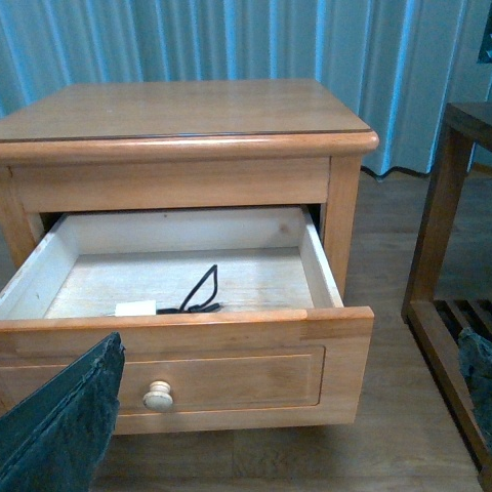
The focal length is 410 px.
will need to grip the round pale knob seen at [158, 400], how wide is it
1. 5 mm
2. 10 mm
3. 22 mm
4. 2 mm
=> 3
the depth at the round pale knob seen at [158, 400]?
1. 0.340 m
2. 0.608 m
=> 1
